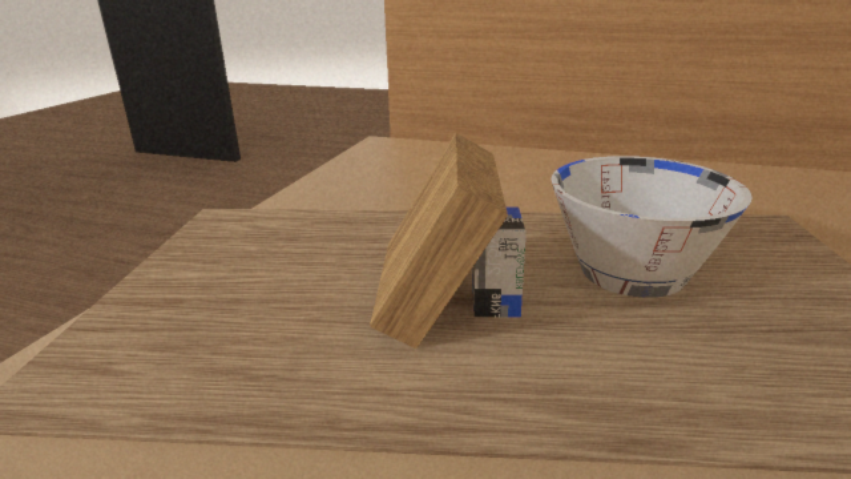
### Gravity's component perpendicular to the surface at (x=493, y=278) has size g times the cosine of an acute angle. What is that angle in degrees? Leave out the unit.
90

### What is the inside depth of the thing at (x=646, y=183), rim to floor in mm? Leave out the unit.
69

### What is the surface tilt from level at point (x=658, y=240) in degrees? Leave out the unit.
69

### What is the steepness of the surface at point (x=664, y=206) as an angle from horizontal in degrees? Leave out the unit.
68

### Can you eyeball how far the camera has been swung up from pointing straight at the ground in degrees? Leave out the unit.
65

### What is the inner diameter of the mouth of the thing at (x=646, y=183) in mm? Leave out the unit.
124

